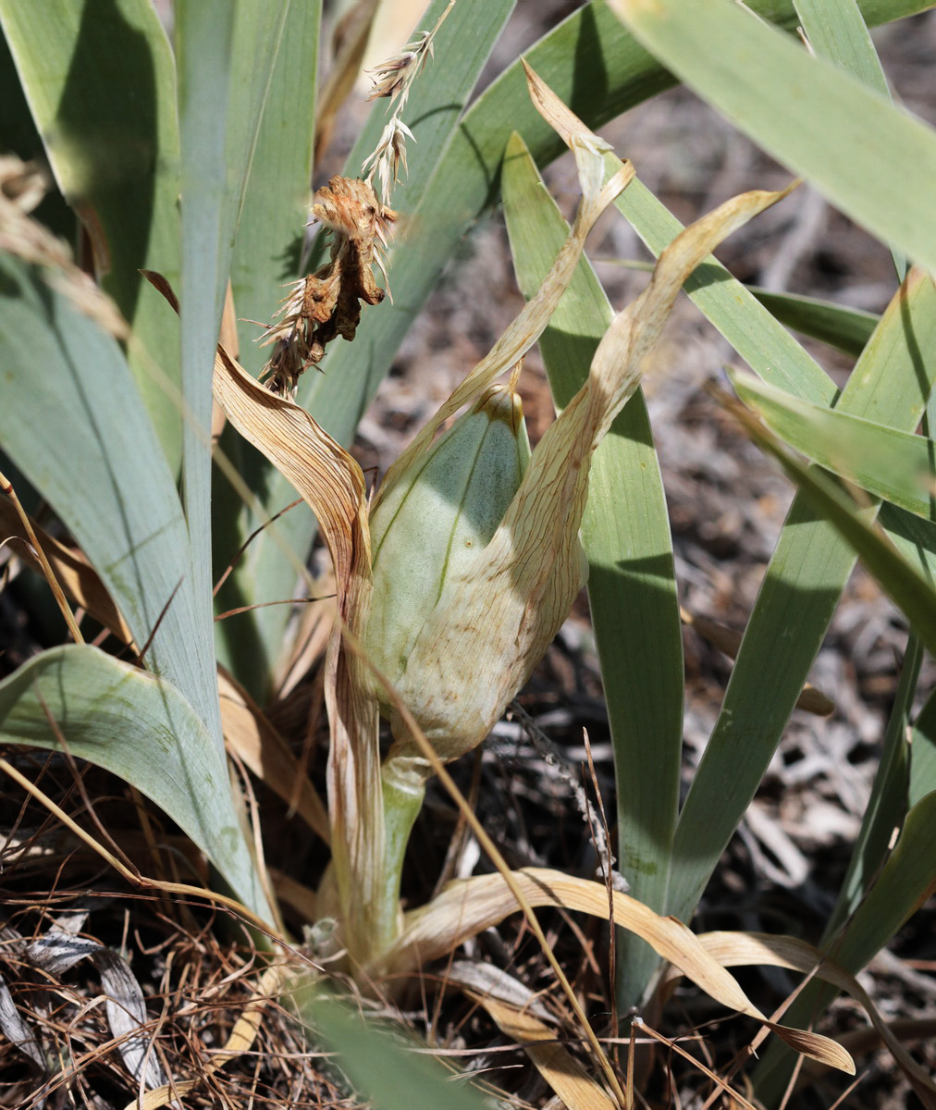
How long is the tan papery bract seen at [351, 601], as best you can tell?
[A] 2 centimeters
[B] 5 centimeters
[C] 8 centimeters
[D] 3 centimeters
C
From where this photo was taken, how far away is the tan papery bract seen at [351, 601]?
[A] 16 centimeters
[B] 8 centimeters
[C] 4 centimeters
A
how big is the sunlit leaf blade seen at [615, 561] lengthwise
[A] 12 centimeters
[B] 6 centimeters
[C] 3 centimeters
[D] 26 centimeters
A
Hey, how wide's the dried plant debris seen at [330, 282]? [centimetres] Round it.
1 centimeter
Depth estimate for the dried plant debris seen at [330, 282], please.
[A] 54 centimeters
[B] 28 centimeters
[C] 15 centimeters
C
Roughly how long would you say the dried plant debris seen at [330, 282] is?
[A] 4 centimeters
[B] 3 centimeters
B
Give the 3D distance separating the dried plant debris seen at [330, 282] and the dried brown leaf seen at [592, 900].
[A] 10 centimeters
[B] 6 centimeters
[C] 3 centimeters
[D] 4 centimeters
A
